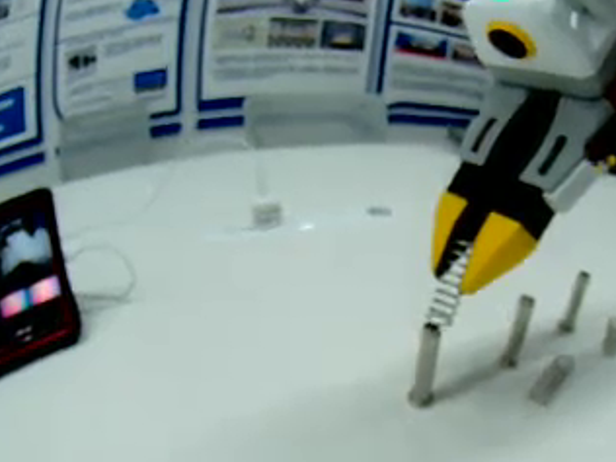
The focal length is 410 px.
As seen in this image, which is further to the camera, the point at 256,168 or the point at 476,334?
the point at 256,168

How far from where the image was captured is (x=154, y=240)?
516 mm

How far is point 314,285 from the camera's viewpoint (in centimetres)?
38.8

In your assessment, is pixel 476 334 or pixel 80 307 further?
pixel 80 307

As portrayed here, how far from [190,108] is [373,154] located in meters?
1.340

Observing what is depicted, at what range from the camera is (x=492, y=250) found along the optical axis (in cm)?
19.1

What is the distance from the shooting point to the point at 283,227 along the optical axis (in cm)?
53.5

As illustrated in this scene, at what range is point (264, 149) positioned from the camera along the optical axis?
1.112m

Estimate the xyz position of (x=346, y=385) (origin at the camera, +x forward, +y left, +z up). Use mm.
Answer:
(260, -23, -101)

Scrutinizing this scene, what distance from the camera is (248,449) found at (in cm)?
21.1

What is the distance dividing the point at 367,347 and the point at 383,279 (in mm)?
113

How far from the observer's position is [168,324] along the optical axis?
0.335 m

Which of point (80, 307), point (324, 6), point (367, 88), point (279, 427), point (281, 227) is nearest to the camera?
point (279, 427)

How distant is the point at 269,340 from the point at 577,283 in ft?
0.855

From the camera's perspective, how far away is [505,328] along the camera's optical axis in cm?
31.3

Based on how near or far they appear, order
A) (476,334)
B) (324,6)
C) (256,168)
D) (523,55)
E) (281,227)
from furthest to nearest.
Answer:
(324,6) → (256,168) → (281,227) → (476,334) → (523,55)

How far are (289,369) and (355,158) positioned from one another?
0.761 metres

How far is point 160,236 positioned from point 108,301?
15.9 cm

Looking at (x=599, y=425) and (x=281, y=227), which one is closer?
(x=599, y=425)

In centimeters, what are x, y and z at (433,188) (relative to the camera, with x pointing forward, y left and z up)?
(74.7, -22.9, 8.5)

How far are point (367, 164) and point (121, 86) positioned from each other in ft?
5.103

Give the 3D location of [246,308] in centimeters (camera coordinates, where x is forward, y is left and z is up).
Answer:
(35.3, 5.4, -6.5)

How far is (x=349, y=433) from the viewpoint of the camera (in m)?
0.219
